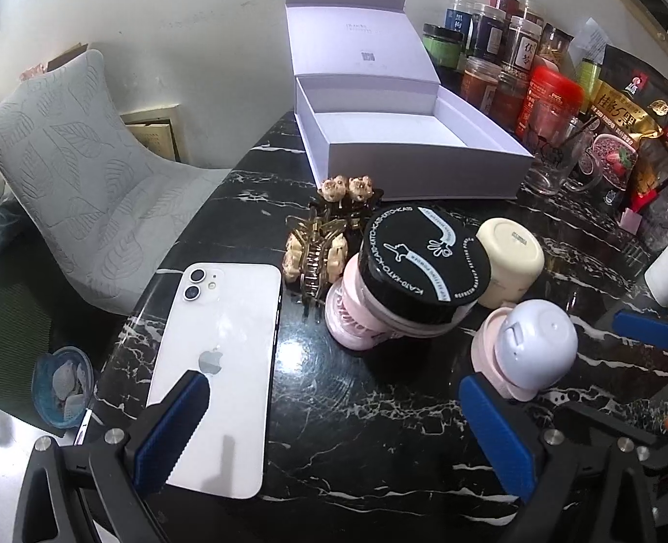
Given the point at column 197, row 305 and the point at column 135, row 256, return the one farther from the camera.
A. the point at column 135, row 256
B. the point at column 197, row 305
A
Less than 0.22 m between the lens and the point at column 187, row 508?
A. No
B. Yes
B
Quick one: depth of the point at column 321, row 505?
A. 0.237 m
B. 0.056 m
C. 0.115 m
C
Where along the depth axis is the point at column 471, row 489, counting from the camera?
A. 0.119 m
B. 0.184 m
A
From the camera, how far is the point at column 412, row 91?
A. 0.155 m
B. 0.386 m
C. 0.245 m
B
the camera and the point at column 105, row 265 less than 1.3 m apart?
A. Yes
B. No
A
